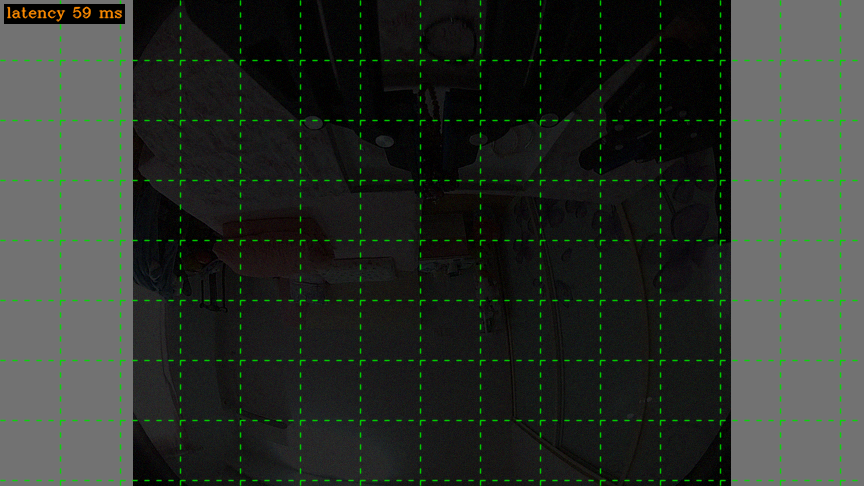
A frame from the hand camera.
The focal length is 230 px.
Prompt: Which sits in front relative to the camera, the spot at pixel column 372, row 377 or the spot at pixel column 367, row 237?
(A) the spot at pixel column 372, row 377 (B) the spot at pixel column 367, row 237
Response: B

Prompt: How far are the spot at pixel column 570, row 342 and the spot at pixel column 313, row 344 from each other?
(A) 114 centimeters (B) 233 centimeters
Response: B

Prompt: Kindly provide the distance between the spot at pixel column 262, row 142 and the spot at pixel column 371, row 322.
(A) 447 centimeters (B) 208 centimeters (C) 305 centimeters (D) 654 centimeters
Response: B

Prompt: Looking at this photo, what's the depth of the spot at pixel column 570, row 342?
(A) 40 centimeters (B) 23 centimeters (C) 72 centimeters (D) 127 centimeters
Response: D

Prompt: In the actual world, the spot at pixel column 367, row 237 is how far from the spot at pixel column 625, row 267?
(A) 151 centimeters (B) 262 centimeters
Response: A

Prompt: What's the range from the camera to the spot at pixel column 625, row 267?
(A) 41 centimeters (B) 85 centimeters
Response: B

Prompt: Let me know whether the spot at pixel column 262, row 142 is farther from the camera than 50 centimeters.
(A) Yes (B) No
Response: B

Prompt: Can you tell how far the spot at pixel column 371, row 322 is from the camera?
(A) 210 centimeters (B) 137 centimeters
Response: A

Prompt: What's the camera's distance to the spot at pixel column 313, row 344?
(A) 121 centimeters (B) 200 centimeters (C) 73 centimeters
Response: B

